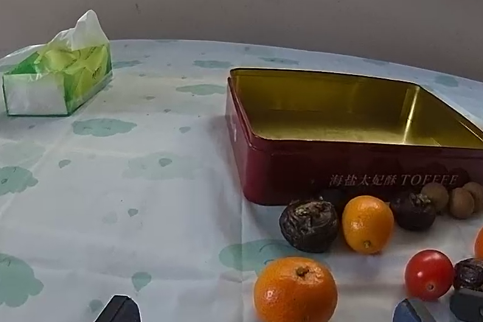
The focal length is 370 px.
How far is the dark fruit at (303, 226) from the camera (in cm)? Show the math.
Actual span: about 3.7 cm
Edge pixels: (279, 226), (338, 226)
Span in pixels = 338 - 279 = 59 px
Depth = focal length * actual span / span in pixels = 370 * 3.7 / 59 = 23.2 cm
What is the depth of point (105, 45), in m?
0.434
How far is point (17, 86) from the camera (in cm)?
34.8
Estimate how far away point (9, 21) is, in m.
0.729
